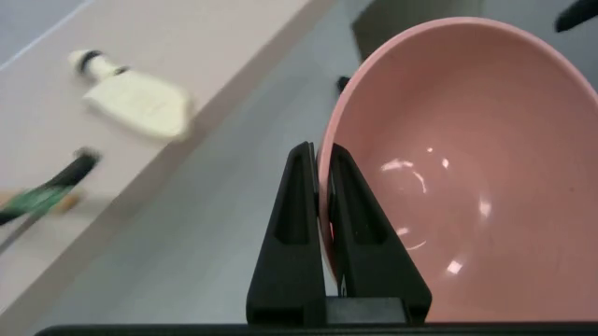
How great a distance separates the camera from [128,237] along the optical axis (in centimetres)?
21.1

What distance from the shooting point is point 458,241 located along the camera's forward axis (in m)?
0.16

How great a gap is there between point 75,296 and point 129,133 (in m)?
0.12

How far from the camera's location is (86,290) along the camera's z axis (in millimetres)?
202

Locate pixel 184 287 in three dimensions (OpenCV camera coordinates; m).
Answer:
(-0.099, 0.099, 0.264)

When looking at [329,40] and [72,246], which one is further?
[329,40]

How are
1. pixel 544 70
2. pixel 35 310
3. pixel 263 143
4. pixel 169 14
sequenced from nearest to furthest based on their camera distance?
pixel 544 70 → pixel 35 310 → pixel 263 143 → pixel 169 14

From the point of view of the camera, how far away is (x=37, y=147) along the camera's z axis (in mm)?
295

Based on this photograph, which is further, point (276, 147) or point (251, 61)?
point (276, 147)

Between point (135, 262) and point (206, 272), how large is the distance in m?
0.07

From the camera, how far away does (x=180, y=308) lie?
0.884 feet

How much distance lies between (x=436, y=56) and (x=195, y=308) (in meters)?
0.28

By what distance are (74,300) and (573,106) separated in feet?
0.98

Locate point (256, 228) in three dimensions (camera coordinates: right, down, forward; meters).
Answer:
(-0.042, 0.054, 0.303)

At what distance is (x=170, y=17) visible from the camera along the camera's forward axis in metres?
0.39

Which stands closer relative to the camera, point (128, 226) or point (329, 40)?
point (128, 226)

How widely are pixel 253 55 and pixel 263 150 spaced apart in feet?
0.27

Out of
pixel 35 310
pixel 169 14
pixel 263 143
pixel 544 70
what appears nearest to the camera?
pixel 544 70

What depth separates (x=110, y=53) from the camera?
39.1cm

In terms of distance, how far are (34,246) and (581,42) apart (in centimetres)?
79.4

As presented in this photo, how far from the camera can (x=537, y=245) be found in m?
0.15

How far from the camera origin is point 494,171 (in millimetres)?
162

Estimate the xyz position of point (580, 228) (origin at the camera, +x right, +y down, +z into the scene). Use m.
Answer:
(0.131, 0.025, 0.142)
